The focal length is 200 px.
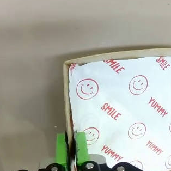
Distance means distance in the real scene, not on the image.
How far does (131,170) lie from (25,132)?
10.6 cm

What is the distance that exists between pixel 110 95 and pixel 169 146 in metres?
0.094

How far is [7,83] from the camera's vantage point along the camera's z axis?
15.5cm

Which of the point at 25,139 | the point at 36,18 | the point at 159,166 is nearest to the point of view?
the point at 36,18

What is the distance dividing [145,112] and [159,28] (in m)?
0.078

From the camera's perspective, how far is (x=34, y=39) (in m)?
0.150

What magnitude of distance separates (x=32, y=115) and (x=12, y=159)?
52mm

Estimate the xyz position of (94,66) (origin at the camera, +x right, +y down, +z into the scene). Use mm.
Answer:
(7, -15, 155)

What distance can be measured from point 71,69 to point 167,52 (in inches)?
3.12

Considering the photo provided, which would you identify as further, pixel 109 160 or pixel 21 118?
pixel 109 160

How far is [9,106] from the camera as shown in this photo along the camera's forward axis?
0.160 metres

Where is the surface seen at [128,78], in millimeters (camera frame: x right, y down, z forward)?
(36, -6, 163)

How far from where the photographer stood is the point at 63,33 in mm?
152

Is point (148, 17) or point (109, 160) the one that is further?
point (109, 160)

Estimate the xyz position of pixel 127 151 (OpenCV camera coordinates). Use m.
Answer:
(0.042, 0.065, 0.185)

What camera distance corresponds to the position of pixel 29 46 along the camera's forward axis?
5.93 inches

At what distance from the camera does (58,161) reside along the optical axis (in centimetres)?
11.0

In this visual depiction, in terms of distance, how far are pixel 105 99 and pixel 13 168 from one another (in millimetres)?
112

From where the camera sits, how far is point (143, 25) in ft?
0.522

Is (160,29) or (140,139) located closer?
(160,29)

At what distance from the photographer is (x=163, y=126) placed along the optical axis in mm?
185

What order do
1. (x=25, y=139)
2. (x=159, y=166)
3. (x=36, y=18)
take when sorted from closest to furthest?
(x=36, y=18) → (x=25, y=139) → (x=159, y=166)

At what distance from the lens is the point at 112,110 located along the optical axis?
170 millimetres
